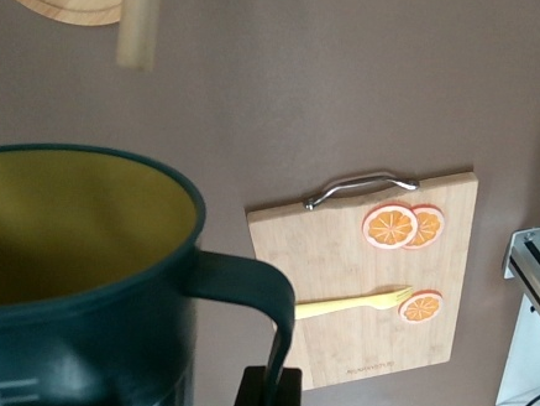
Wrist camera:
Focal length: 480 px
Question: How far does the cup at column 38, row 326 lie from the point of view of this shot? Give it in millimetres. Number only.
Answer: 90

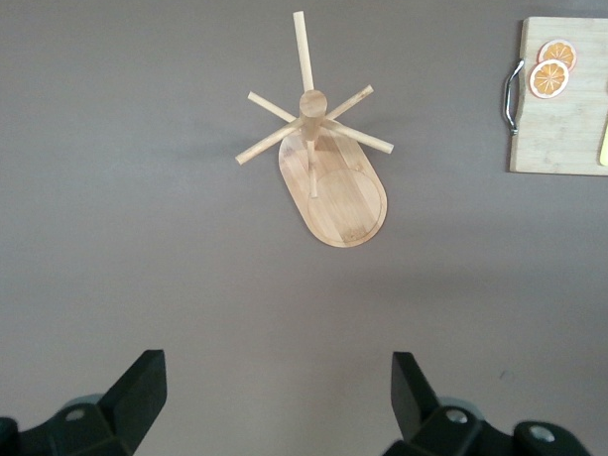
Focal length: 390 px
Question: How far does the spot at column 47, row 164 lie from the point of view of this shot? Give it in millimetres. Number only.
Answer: 626

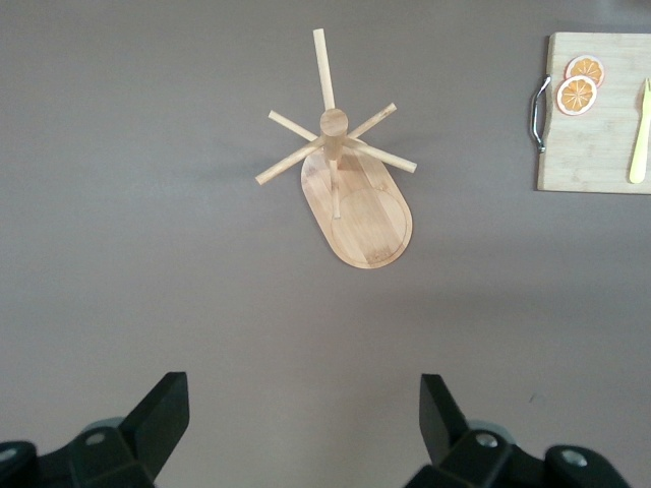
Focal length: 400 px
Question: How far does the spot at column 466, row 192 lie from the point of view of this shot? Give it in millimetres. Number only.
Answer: 632

